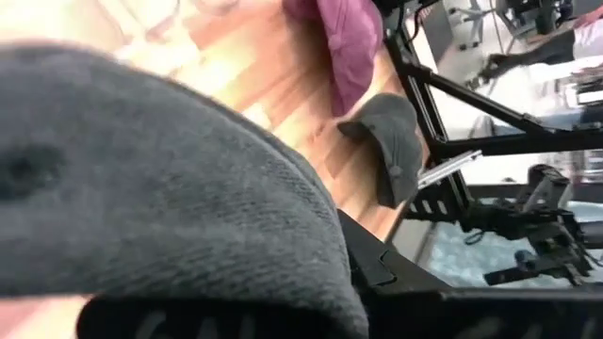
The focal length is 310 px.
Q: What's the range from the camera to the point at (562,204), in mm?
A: 785 mm
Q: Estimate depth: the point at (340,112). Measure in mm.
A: 486 mm
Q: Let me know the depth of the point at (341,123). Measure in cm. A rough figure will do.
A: 52 cm
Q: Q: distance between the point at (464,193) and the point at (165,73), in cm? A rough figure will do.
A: 82 cm
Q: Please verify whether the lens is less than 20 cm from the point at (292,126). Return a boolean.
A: false
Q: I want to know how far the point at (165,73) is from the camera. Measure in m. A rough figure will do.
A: 0.33 m
